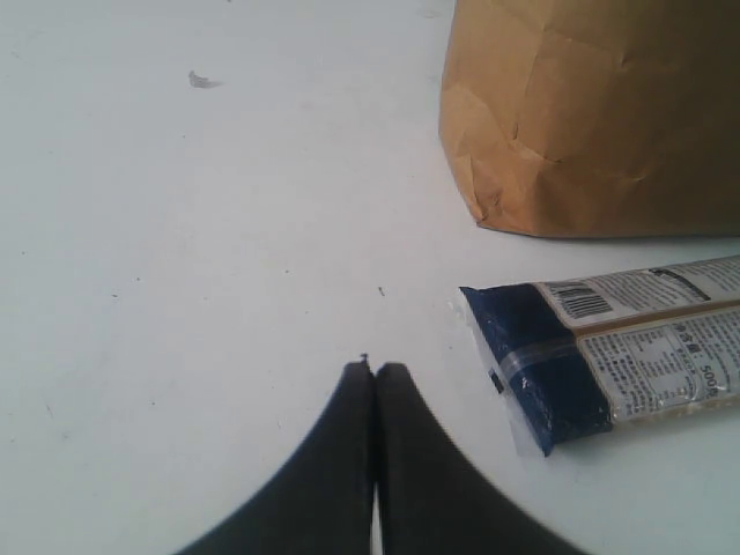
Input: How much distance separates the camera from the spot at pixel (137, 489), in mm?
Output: 230 mm
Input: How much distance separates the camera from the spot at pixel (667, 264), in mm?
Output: 357 mm
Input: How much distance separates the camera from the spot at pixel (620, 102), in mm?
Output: 293 mm
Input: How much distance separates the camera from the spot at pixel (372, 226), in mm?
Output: 365 mm
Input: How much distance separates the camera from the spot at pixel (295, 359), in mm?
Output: 283 mm
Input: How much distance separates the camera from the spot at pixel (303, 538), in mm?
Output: 61 mm
